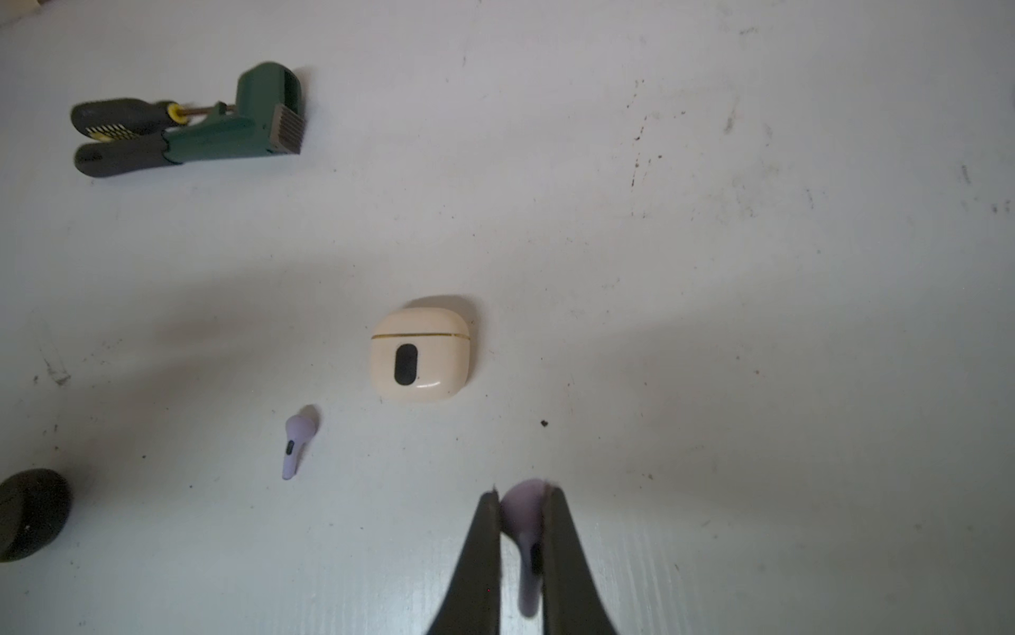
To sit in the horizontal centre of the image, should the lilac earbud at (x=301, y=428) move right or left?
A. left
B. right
B
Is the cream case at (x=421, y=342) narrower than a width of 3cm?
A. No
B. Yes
A
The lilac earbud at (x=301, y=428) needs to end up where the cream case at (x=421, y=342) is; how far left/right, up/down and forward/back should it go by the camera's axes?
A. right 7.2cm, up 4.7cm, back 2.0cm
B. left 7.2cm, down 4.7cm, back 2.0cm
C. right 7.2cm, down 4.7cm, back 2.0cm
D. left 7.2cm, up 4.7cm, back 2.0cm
A
